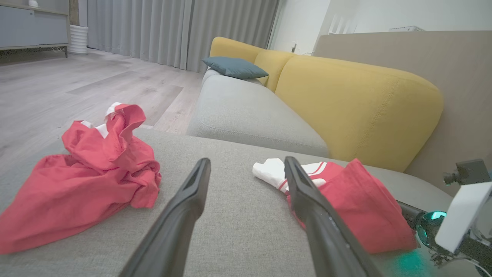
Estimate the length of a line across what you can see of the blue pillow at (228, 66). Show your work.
True size: about 63.5 cm
Opposite edges: (203, 61), (268, 74)
Size in pixels = sqrt((268 - 203)^2 + (74 - 61)^2) = 66 px
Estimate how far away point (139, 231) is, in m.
0.212
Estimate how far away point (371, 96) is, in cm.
66.3
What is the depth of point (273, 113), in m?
0.843
